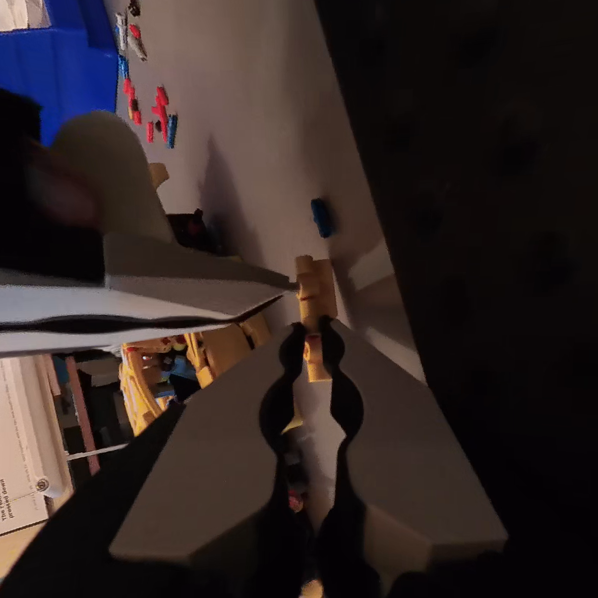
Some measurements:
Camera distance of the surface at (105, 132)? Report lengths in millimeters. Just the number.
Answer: 129
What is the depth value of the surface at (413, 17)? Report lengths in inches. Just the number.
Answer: 3.7
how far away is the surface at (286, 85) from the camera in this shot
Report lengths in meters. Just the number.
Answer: 0.180
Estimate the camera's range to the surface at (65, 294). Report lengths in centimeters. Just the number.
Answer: 10.4
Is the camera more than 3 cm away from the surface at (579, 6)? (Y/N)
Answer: Y
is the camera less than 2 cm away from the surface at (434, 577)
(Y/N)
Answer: N
